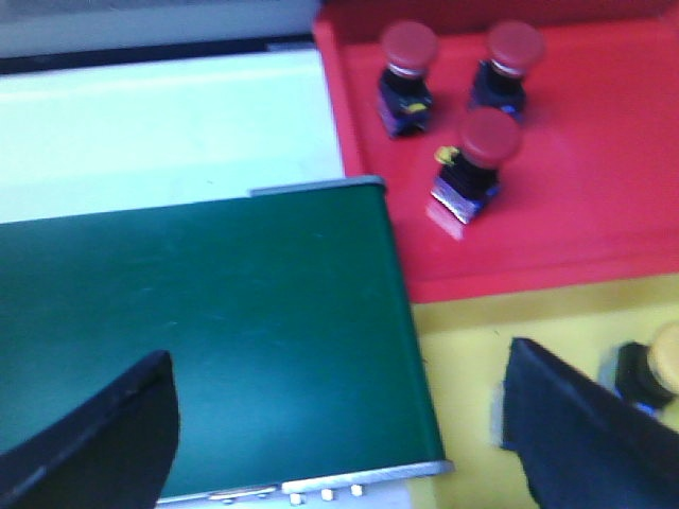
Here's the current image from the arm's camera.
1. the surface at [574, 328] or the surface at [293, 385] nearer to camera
The surface at [293, 385]
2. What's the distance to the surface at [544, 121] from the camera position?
~412 mm
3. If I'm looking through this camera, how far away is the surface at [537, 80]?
~430 mm
